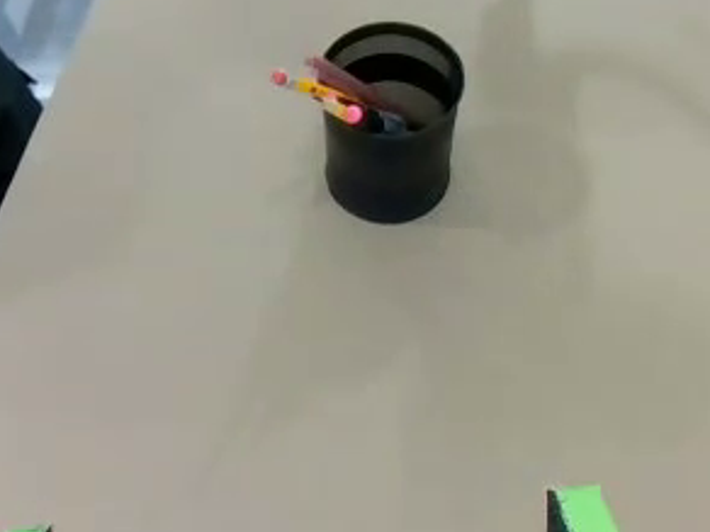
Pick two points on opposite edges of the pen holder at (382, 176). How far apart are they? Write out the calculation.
True span ~ 12.3 cm
Edge pixels: (389, 222), (396, 26)
Apparent span = sqrt((396 - 389)**2 + (222 - 26)**2) = 196 px
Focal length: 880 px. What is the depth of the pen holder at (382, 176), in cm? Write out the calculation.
Depth = focal length * true span / apparent span = 880 * 12.3 / 196 = 55.2 cm
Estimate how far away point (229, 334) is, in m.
0.54
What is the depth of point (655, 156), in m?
0.56
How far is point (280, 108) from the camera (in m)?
0.60
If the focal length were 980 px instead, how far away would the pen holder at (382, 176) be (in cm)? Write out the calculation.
Depth = focal length * true span / apparent span = 980 * 12.3 / 196 = 61.5 cm
